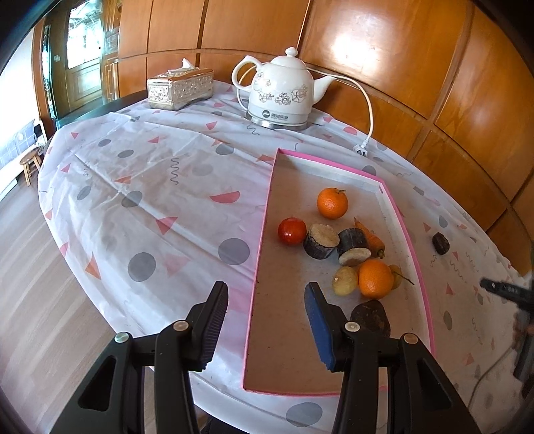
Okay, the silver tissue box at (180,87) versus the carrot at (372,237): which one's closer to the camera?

carrot

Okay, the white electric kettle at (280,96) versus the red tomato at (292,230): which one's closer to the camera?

red tomato

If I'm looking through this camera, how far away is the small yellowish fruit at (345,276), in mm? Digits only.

175

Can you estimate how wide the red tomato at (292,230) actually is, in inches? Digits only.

1.2

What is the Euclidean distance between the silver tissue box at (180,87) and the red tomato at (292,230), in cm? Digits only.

48.4

